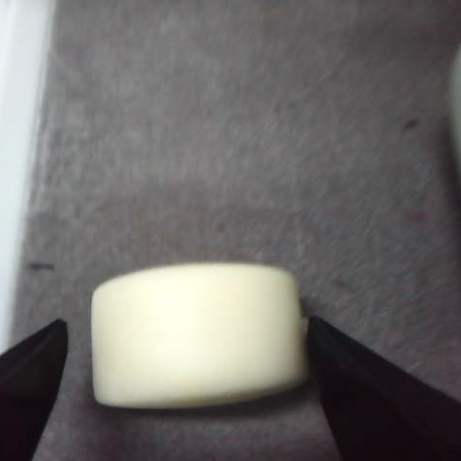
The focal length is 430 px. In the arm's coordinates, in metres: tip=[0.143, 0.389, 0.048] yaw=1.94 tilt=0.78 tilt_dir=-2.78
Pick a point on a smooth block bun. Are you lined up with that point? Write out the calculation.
Smooth block bun: pixel (198, 331)
Where the gripper would land if lowered vertically: (190, 332)
Gap right in the image ≈ 0.002 m
Gap up in the image ≈ -0.002 m
Image right, in the arm's axes = (cos(yaw), sin(yaw)) = (cos(1.94), sin(1.94)) = (-0.361, 0.933)
Image up, in the arm's axes = (-sin(yaw), cos(yaw)) = (-0.933, -0.361)
Move = gap right · image right + gap up · image up = 0.002 · (-0.361, 0.933) + (-0.002) · (-0.933, -0.361) = (0.001, 0.003) m
Goal = tip + move = (0.143, 0.389) + (0.001, 0.003) = (0.144, 0.392) m
Length of the move = √(0.001² + 0.003²) = 0.003 m
Lined up (within 0.02 m)? 0.003 < 0.02, so yes
